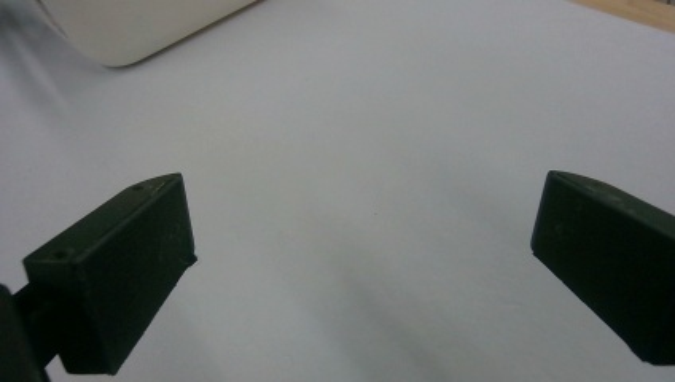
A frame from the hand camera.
Give me the depth of the spot at pixel (483, 185). [inches] Digits only.
=> 8.1
Which is farther out, the spot at pixel (521, 23) or the spot at pixel (472, 193)?
=> spot at pixel (521, 23)
Give me the range from the camera to the spot at pixel (292, 104). [inches] Digits only.
=> 10.3
Looking at this photo, what's the depth of the spot at pixel (661, 261)? [inches] Digits only.
=> 2.4
